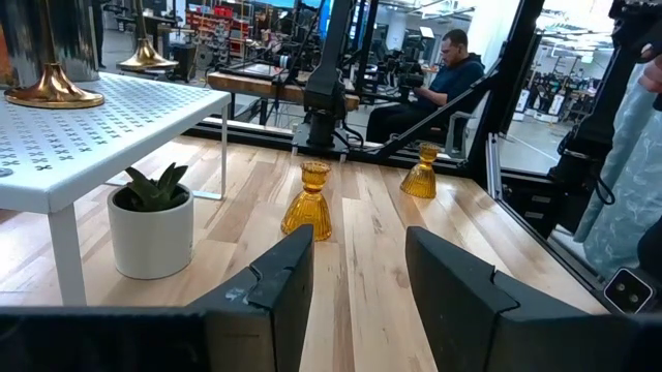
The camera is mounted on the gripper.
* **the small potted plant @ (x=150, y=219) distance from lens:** 30.8 cm.
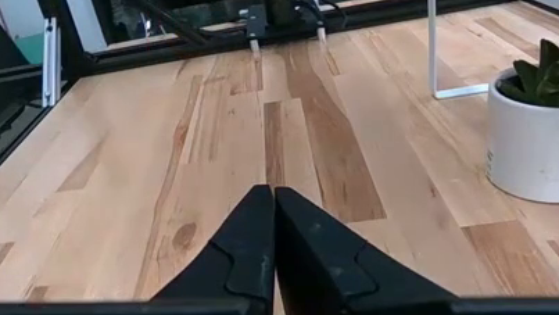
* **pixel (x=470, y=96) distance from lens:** 48.6 cm.
